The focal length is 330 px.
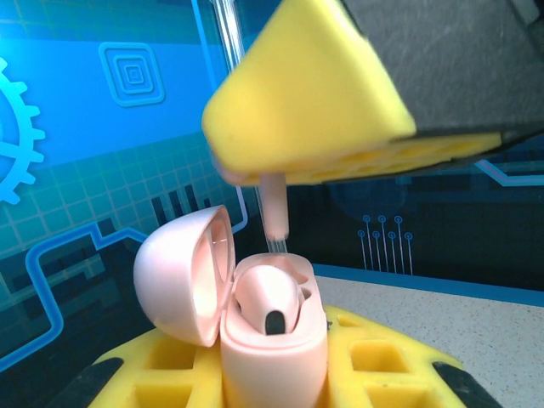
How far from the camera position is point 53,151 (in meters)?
0.527

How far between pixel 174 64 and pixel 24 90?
29.8 centimetres

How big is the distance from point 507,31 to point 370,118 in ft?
0.097

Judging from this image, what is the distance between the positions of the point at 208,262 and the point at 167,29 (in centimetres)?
76.2

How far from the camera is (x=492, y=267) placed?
2.118 ft

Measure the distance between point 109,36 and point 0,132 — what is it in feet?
0.839

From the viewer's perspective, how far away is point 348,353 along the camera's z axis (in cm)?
6.8

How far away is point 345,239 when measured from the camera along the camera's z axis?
830mm

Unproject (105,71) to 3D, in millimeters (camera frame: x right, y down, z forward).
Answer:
(-300, -238, 593)

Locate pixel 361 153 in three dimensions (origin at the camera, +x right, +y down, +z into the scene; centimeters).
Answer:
(1.7, -1.0, 6.3)

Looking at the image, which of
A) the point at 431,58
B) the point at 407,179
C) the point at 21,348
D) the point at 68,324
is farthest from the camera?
the point at 407,179

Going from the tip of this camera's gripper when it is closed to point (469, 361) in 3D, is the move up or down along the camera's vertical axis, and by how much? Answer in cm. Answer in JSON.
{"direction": "down", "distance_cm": 20.1}

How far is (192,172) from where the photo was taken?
0.744 m

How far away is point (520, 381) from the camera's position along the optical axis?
440 mm

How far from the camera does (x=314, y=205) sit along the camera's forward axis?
85.0cm

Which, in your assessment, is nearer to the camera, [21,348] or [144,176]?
[21,348]

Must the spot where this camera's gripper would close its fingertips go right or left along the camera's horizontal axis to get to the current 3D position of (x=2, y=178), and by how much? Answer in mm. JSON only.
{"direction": "left", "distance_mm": 391}

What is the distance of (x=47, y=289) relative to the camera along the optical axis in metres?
0.515

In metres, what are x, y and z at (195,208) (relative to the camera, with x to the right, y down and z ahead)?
(-0.172, 0.012, 0.749)

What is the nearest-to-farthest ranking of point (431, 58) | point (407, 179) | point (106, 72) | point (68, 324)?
point (431, 58) < point (68, 324) < point (106, 72) < point (407, 179)

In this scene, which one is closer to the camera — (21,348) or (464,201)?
(21,348)

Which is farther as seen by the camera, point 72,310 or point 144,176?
point 144,176

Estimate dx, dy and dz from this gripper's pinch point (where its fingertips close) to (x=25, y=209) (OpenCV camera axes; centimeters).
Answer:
(-37.4, -2.5, 40.2)

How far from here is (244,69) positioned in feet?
0.213

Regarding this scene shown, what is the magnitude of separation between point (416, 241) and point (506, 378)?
31.7cm

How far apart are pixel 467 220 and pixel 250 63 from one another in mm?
704

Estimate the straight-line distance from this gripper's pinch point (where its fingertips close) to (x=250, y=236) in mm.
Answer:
802
